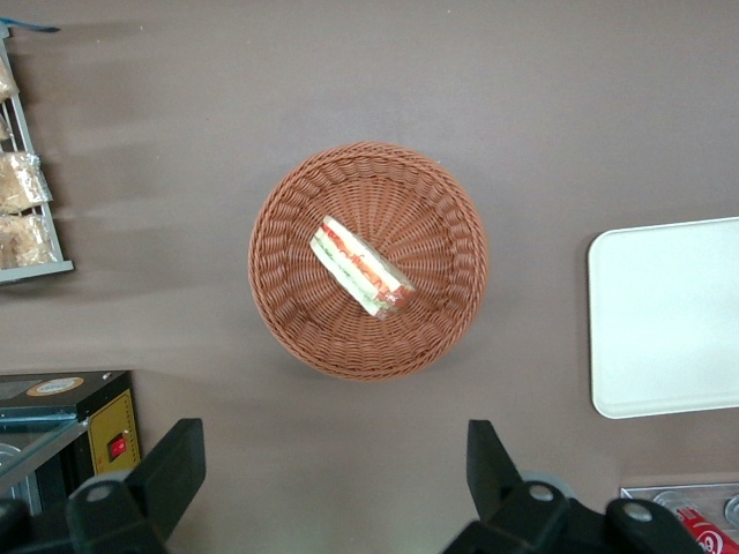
Q1. To grasp the sandwich, what opening width is needed?
A1. The sandwich: about 5.3 centimetres.

